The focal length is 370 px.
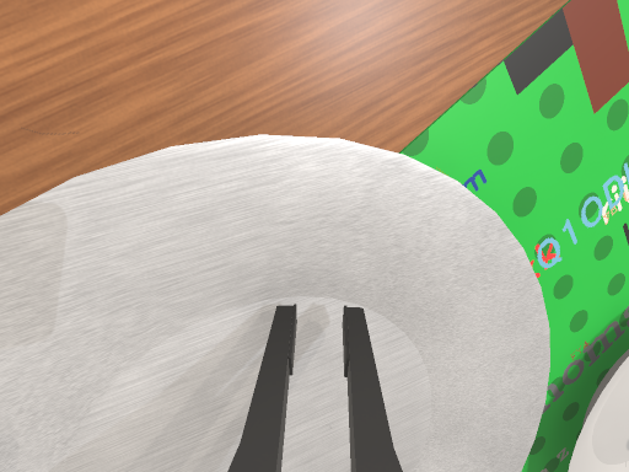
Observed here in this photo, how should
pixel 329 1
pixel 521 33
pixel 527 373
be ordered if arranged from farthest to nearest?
pixel 527 373 → pixel 521 33 → pixel 329 1

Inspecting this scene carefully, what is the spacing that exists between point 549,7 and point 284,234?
11.9 cm

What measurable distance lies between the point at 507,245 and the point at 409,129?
0.170 feet

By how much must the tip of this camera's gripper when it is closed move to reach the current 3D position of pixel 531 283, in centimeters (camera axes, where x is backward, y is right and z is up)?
(-2.2, 7.8, 0.7)

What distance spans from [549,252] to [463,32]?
0.099m

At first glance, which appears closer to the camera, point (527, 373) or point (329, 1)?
point (329, 1)

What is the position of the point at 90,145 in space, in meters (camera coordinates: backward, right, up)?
(-0.091, -0.056, 0.022)

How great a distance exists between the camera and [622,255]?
6.88 inches

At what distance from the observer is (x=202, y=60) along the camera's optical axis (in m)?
0.094

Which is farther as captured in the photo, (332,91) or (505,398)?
(505,398)

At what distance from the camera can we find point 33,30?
0.266ft

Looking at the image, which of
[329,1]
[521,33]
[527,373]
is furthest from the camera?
[527,373]

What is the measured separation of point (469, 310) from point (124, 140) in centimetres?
12.5

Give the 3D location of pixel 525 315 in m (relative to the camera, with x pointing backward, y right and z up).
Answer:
(-0.140, 0.081, -0.030)

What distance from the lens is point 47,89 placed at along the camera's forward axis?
0.085 meters

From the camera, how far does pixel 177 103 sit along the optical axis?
95 mm

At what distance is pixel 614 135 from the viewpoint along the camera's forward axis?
0.492 ft

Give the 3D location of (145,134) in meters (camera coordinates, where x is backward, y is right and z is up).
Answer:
(-0.094, -0.044, 0.026)

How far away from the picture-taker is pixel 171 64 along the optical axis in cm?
9.2

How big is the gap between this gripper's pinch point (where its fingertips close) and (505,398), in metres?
0.101

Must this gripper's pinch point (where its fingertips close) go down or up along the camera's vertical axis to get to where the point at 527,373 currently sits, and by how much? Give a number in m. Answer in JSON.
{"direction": "down", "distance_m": 0.033}

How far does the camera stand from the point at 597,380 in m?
0.200

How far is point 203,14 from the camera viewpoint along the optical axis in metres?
0.091

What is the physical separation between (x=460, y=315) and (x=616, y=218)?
3.77 inches

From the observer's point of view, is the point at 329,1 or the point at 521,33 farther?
the point at 521,33

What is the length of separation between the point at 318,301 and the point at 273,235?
3.2 centimetres
